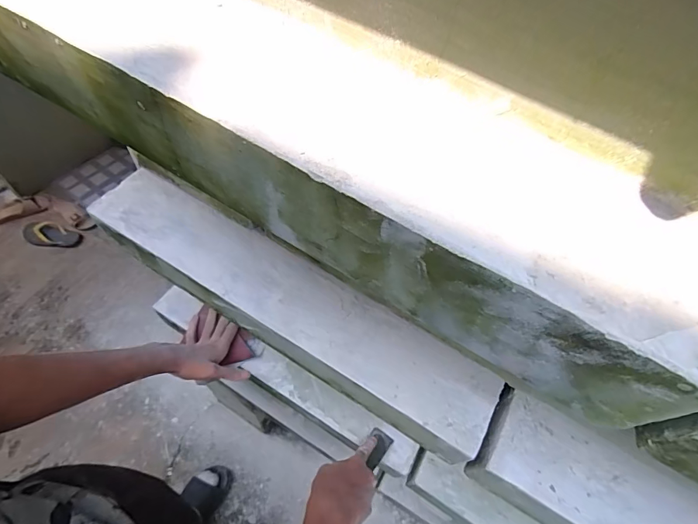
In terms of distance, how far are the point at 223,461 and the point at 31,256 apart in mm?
1183

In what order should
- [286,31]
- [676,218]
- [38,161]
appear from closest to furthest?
[676,218], [286,31], [38,161]

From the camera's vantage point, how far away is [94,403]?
4.637 ft

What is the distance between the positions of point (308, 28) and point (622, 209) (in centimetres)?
20.7

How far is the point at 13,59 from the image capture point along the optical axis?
0.27 metres

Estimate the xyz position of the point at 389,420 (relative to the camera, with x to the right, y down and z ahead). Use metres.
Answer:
(0.046, 0.181, 0.450)

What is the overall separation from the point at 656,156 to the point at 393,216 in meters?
0.13

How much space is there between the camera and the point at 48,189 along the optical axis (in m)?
1.74

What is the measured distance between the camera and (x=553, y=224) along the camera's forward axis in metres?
0.23

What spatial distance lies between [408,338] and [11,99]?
164.5 centimetres

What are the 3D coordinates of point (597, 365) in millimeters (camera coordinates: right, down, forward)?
(113, 47, 179)

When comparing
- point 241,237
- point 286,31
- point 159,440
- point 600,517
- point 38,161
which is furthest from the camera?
point 38,161

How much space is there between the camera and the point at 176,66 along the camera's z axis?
214mm

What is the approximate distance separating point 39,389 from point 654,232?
0.56m

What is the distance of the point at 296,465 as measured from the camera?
4.343 feet

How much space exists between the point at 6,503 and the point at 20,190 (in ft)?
6.11

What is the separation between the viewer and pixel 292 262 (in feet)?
1.58

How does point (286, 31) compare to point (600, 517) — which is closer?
point (286, 31)

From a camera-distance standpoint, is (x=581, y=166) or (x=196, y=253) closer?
(x=581, y=166)

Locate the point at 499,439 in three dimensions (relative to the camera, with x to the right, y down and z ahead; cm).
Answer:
(15.4, 18.1, 40.2)

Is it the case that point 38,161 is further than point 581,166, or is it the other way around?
point 38,161

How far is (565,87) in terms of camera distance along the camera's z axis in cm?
18.9

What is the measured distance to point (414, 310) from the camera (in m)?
0.23
